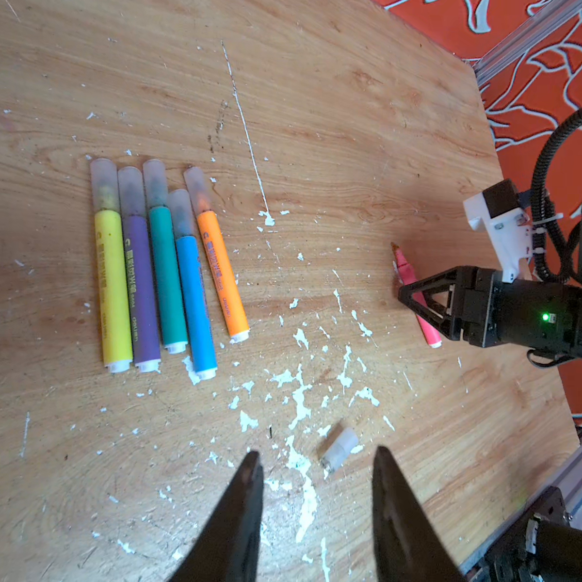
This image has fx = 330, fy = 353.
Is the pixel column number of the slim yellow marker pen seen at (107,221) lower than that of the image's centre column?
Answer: yes
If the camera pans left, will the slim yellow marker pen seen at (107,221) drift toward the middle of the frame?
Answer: yes
